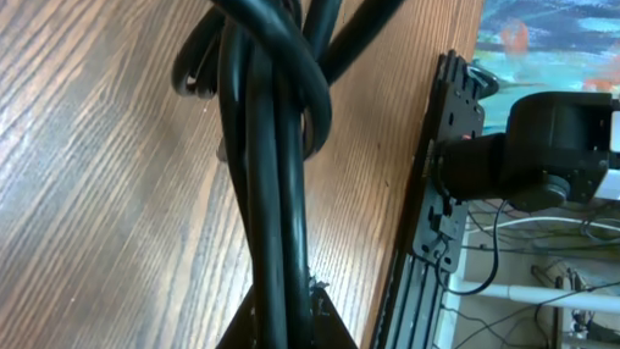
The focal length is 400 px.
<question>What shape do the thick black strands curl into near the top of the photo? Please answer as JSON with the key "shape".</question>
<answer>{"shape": "loop"}</answer>
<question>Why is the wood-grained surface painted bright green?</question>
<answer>It isn't green; it's brown.</answer>
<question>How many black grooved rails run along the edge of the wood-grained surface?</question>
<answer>There is one black grooved rail along the edge.</answer>
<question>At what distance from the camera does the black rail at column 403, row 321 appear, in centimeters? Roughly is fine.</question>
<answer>38cm</answer>
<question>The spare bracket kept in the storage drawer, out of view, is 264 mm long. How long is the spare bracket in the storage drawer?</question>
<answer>The spare bracket is 264 mm long.</answer>
